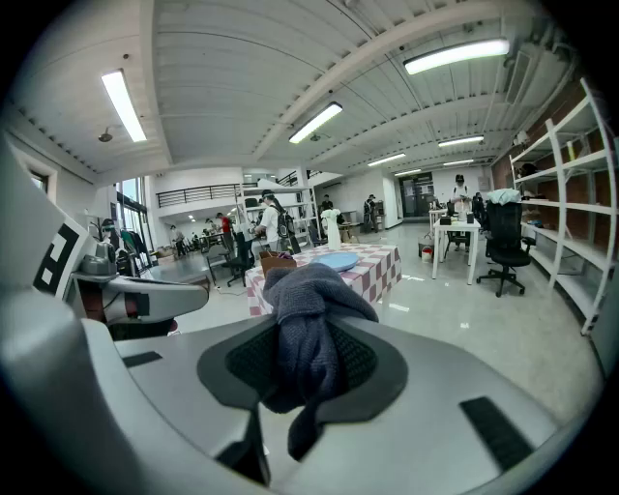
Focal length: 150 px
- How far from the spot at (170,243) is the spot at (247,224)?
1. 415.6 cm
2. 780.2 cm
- 1.
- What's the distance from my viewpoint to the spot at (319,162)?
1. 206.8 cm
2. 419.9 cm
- 2.
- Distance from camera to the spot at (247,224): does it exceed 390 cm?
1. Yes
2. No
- 2.
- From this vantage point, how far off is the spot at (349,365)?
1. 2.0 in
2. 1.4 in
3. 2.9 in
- 3.
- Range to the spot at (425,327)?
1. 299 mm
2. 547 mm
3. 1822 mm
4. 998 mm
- 4.
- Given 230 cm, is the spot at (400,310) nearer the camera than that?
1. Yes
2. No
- 1.
